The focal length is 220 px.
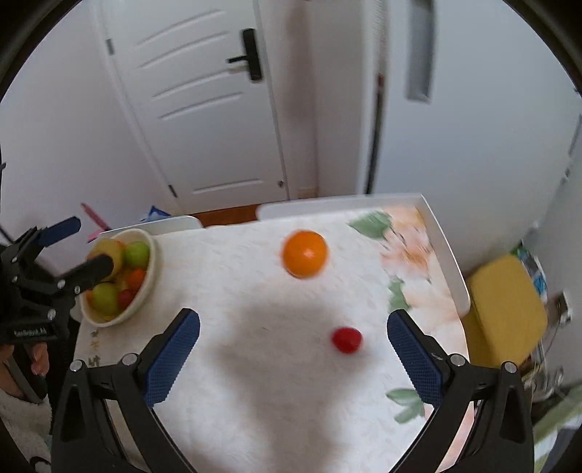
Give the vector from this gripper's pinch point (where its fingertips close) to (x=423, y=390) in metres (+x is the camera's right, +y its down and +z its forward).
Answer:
(0.051, 0.019, -0.067)

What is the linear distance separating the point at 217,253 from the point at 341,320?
0.207m

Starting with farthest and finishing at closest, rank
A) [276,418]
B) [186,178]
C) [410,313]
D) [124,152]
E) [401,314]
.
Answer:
[186,178] → [124,152] → [410,313] → [276,418] → [401,314]

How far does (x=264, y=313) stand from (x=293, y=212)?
0.159 metres

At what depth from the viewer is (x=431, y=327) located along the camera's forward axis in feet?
0.746

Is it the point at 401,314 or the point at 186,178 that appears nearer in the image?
the point at 401,314

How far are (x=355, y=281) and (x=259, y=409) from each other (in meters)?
0.200

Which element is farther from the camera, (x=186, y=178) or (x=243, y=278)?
(x=186, y=178)

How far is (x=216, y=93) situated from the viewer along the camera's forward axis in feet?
2.770

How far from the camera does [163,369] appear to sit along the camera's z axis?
6.7cm

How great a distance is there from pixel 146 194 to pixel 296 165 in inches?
36.25

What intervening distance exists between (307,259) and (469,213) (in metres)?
0.528

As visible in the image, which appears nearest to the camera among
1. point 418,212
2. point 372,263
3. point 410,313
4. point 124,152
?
point 410,313

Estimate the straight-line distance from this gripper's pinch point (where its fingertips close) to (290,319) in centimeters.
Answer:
14.3

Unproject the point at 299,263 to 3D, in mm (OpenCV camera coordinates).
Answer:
(10, 18, 266)

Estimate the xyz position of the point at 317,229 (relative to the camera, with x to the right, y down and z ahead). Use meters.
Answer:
(0.039, -0.028, 0.339)

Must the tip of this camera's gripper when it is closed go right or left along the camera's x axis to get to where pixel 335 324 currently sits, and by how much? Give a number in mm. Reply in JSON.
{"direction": "right", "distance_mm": 52}

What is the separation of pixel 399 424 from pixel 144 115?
146.0 centimetres

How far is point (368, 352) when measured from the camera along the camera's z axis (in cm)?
22.6

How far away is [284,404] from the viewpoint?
0.202 metres

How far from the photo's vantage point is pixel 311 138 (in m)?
1.091

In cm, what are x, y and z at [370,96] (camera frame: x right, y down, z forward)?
(11.4, -22.0, 25.5)

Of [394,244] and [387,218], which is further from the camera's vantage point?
[387,218]

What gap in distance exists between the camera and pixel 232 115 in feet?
3.129

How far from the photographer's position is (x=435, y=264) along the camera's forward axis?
277mm

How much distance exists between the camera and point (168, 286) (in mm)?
308

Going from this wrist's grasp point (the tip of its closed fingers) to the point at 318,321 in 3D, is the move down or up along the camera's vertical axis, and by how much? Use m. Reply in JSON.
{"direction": "down", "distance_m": 0.051}
